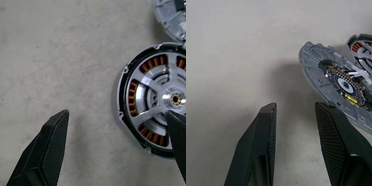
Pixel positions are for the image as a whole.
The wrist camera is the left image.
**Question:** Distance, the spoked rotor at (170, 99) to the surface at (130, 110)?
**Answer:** 3.3 centimetres.

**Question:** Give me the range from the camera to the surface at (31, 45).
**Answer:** 13.7 centimetres.

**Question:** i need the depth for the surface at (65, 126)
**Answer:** 9.7 centimetres.

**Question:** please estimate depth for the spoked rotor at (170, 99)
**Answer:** 11.9 centimetres.

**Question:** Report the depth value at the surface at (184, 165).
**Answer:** 7.7 centimetres.

